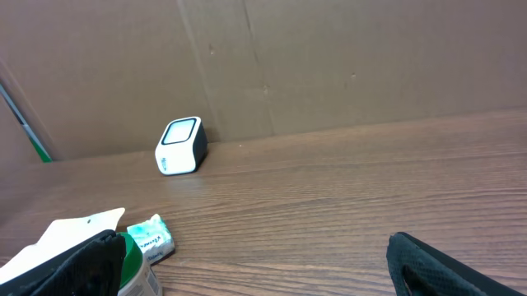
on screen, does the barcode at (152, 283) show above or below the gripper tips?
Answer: below
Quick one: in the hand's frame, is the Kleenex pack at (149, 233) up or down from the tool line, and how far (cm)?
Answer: down by 19.6
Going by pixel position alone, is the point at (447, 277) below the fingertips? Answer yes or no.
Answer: yes
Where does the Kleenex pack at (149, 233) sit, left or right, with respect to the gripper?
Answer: left
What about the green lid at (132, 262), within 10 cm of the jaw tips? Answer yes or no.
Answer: no
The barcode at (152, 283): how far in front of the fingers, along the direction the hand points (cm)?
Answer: 12.8
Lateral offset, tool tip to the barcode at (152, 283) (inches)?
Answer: left by 4.7
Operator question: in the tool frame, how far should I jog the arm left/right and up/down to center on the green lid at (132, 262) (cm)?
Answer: left by 12.8, down by 14.2
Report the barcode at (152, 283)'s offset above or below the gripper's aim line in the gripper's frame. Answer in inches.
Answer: down by 7.2
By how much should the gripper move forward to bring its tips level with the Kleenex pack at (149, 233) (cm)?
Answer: 21.9
